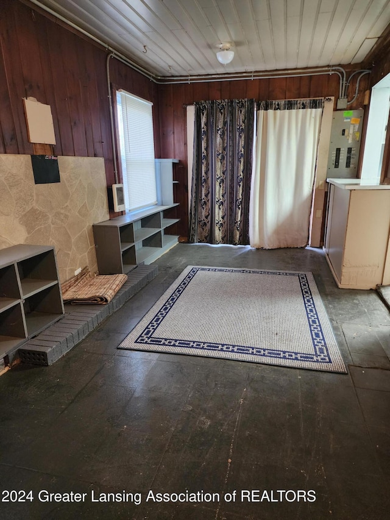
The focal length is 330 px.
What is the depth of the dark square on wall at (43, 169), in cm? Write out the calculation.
Edges: (44, 155), (44, 184)
Real size ≈ 25.0 cm
Size in pixels = 184 - 155 = 29 px
Depth = focal length × real size / size in pixels = 330 × 25.0 / 29 = 284.5 cm
